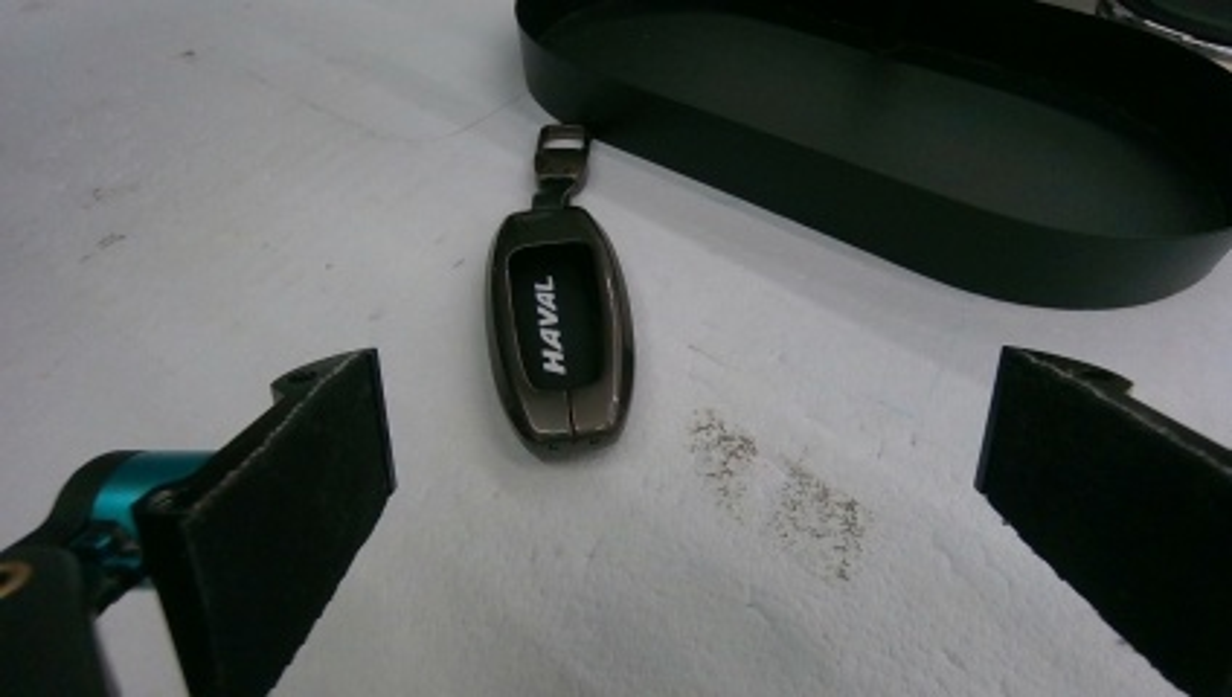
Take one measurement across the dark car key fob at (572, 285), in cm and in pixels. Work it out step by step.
Physical size ≈ 3.8 cm
Opposite edges: (491, 292), (624, 282)
Apparent size = sqrt((624 - 491)^2 + (292 - 282)^2) = 133 px
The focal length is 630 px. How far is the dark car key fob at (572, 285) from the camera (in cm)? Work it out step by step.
Distance = focal length * physical size / apparent size = 630 * 3.8 / 133 = 18.0 cm
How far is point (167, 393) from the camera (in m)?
0.180
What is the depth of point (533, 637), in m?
0.137
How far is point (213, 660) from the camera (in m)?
0.058
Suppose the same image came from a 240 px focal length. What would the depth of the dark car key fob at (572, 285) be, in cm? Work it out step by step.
Distance = focal length * physical size / apparent size = 240 * 3.8 / 133 = 6.9 cm
